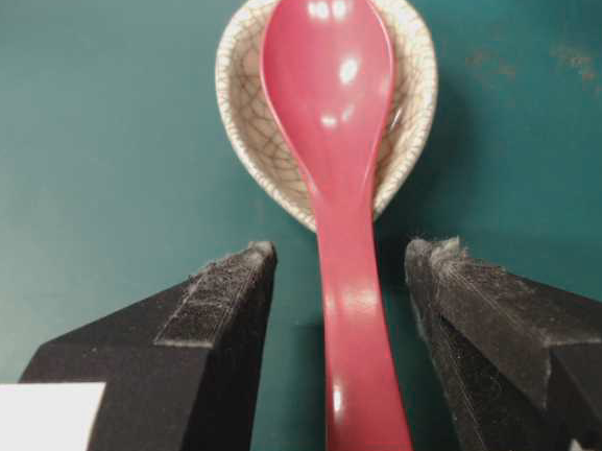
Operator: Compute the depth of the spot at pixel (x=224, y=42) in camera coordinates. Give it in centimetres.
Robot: 19.3
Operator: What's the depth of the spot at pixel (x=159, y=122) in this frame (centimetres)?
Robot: 21.4
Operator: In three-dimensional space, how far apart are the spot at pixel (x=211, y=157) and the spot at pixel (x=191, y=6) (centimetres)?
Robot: 6.6
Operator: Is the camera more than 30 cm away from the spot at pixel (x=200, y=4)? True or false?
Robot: False
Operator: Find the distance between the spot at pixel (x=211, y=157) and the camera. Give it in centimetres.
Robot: 20.7
